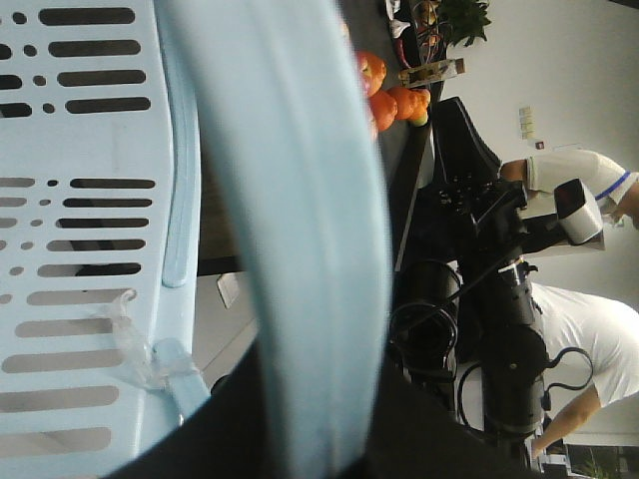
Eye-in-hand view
At what distance from the camera does the surface at (351, 348) appear in meters?
0.062 metres
At what distance from the camera does the surface at (33, 120) appear in meters?
0.283 metres
At what distance from the camera does the surface at (157, 294) appear in meters?
0.250 metres
At what distance from the camera does the surface at (70, 215) appear in meters?
0.274 metres
